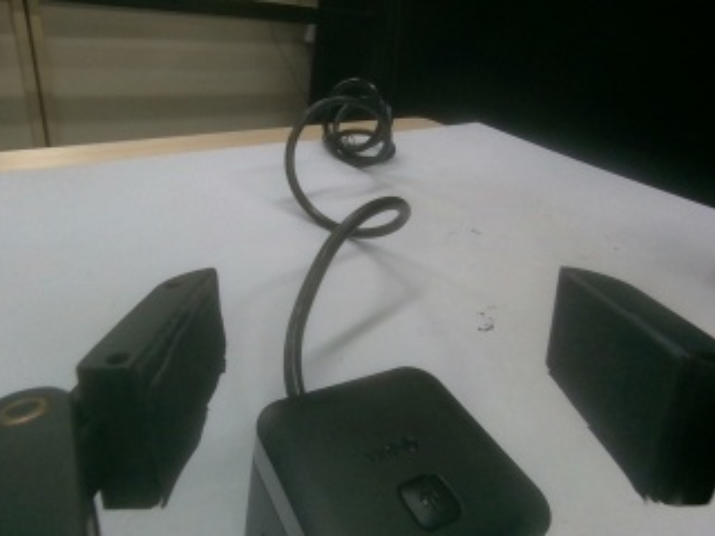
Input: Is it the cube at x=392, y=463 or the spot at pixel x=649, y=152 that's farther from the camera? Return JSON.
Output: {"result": "spot at pixel x=649, y=152"}
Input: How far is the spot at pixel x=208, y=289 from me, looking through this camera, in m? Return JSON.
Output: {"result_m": 0.089}
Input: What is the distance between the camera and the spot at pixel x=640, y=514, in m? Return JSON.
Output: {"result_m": 0.195}
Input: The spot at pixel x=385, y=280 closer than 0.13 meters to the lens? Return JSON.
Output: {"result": false}
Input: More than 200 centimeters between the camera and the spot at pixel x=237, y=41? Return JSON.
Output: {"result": false}
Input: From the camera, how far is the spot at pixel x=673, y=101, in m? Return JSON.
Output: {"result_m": 0.837}
